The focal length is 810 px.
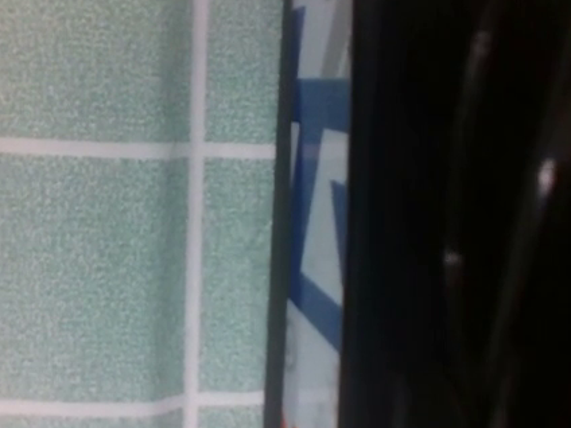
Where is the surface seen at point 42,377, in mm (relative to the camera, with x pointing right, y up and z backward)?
(-47, -32, -156)

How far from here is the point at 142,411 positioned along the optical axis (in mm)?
161

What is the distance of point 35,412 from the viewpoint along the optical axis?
15.7 centimetres

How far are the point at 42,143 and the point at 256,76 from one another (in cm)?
4.2

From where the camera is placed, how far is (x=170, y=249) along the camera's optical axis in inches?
6.22

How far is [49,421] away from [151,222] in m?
0.044

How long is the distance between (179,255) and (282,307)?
23mm

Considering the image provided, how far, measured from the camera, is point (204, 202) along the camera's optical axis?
15.8 cm

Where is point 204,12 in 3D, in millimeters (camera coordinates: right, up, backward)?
(-15, 37, -154)

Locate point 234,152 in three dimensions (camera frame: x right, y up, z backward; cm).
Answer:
(-1.0, 1.2, -15.8)

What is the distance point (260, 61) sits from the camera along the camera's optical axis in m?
0.157

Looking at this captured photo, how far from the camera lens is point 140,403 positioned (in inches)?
6.33

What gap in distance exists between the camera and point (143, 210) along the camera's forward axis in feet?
0.511

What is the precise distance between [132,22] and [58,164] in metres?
0.029

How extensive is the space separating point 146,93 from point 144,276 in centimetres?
3.5

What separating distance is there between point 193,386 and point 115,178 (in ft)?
0.147

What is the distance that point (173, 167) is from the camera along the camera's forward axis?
0.511 ft

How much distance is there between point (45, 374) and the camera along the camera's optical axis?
0.513ft
